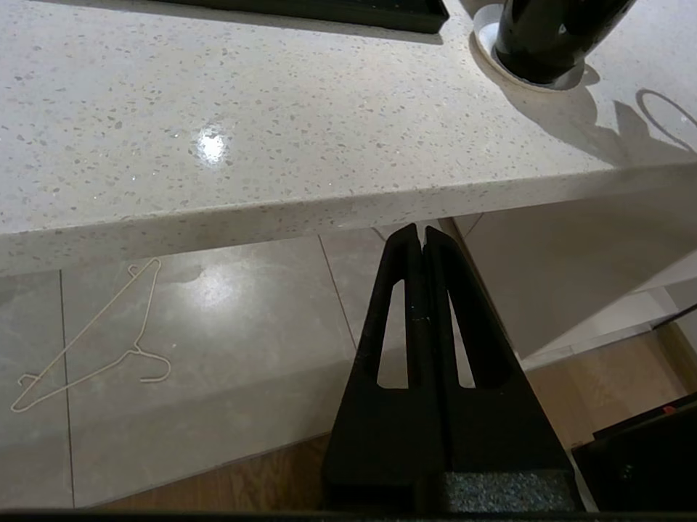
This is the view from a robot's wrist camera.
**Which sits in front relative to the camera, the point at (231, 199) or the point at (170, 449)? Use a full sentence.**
Checking the point at (231, 199) against the point at (170, 449), the one with less depth is the point at (231, 199).

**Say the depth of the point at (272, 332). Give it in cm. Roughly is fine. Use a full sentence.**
The estimated depth of the point at (272, 332) from the camera is 110 cm.

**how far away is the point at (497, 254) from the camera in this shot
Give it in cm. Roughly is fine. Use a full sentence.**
The point at (497, 254) sits 113 cm from the camera.

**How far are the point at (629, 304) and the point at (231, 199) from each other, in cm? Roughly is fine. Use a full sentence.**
distance from the point at (629, 304) to the point at (231, 199) is roughly 115 cm

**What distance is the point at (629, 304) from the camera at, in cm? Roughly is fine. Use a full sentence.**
Measured from the camera, the point at (629, 304) is 111 cm away.

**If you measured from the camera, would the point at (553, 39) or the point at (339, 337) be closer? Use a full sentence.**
From the camera's viewpoint, the closer of the point at (553, 39) and the point at (339, 337) is the point at (553, 39).

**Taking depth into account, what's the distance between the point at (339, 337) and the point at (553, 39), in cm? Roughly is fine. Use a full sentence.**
The distance separating the point at (339, 337) and the point at (553, 39) is roughly 88 cm.

